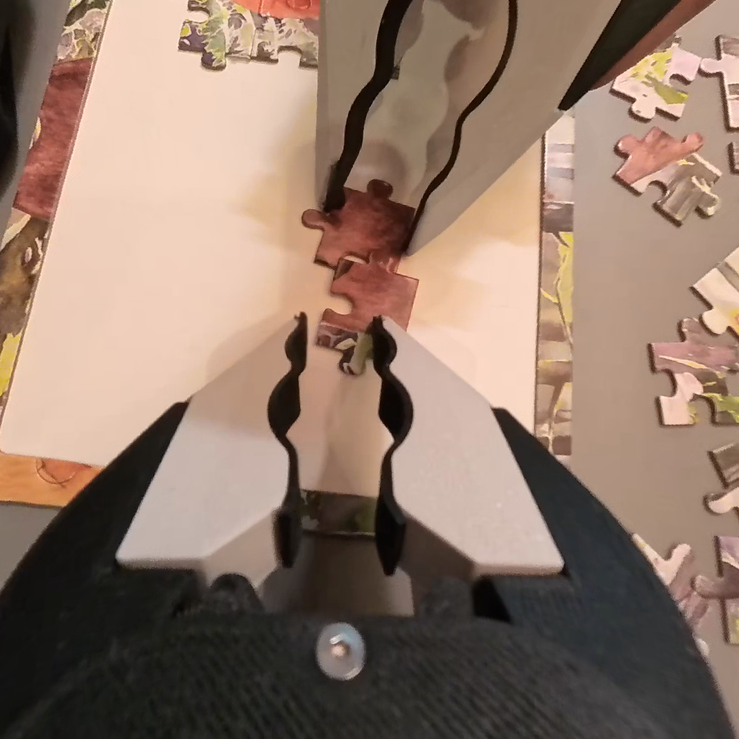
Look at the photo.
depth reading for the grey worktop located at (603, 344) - 17 cm
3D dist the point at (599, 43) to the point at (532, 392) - 10 cm
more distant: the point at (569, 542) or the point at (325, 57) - The point at (325, 57)
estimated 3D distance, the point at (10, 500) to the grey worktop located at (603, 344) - 22 cm
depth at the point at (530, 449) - 9 cm
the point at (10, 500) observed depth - 13 cm
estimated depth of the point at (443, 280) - 16 cm
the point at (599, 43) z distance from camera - 11 cm
